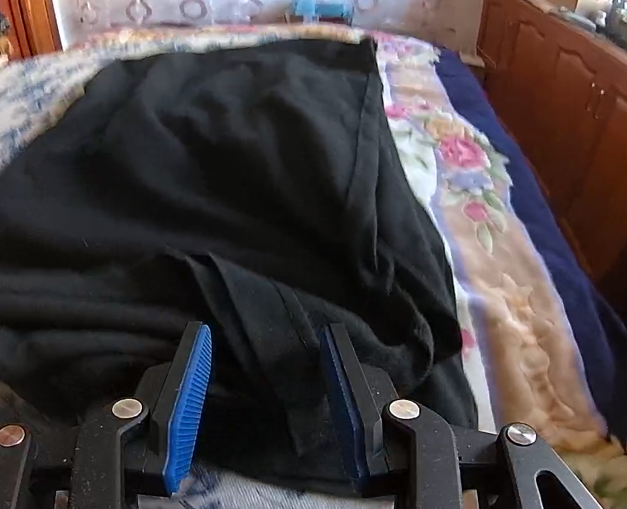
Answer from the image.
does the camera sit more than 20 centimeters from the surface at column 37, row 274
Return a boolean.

false

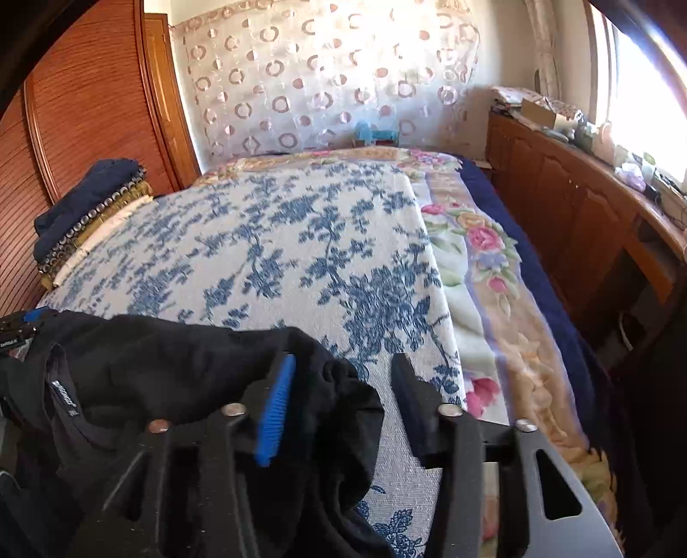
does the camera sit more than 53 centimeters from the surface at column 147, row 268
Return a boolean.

false

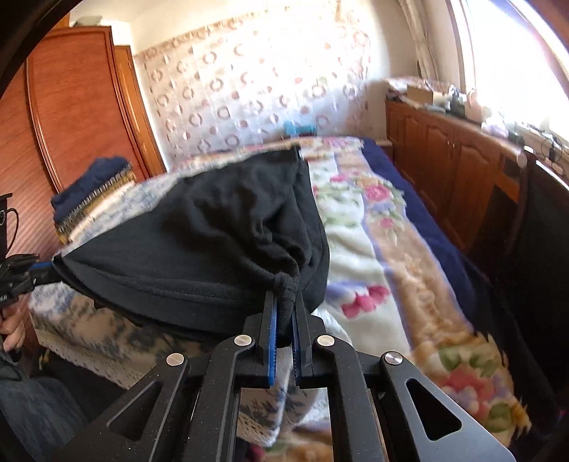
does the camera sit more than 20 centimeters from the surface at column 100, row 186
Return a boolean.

true

